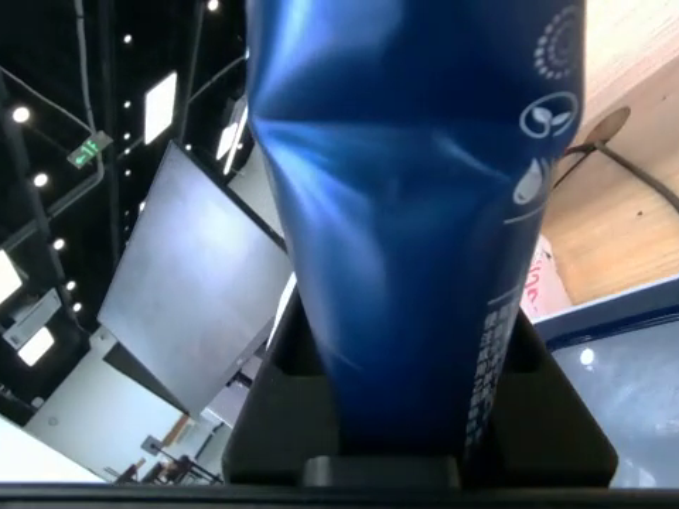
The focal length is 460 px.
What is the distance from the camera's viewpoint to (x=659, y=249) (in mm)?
251

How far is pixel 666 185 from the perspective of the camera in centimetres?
28.2

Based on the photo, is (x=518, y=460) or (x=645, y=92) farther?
(x=645, y=92)

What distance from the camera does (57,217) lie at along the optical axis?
4.02m

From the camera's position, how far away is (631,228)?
28.7 centimetres

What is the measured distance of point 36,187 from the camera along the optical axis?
3678 millimetres

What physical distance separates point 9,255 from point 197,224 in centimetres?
393.1

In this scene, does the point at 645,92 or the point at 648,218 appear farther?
the point at 645,92

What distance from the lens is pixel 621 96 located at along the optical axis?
39.1 cm

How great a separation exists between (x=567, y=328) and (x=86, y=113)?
14.114 ft

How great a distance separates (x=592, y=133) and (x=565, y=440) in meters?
0.42

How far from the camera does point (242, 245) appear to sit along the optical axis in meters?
0.67

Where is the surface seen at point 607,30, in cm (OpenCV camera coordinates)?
(21.4, -17.9, 36.3)

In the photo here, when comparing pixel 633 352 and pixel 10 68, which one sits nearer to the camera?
pixel 633 352

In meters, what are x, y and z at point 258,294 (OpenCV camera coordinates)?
(-0.120, 0.060, 0.704)

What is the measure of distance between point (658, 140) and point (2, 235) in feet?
14.37

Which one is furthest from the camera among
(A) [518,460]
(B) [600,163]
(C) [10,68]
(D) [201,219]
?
(C) [10,68]

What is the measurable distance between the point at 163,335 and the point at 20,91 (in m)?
3.28

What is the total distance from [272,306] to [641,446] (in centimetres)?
61.5

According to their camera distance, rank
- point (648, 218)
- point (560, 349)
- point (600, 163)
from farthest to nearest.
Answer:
point (600, 163)
point (648, 218)
point (560, 349)

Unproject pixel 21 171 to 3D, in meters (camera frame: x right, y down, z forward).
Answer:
(-2.320, -0.607, 3.516)

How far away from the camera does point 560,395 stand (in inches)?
2.94

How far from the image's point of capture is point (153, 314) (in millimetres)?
825
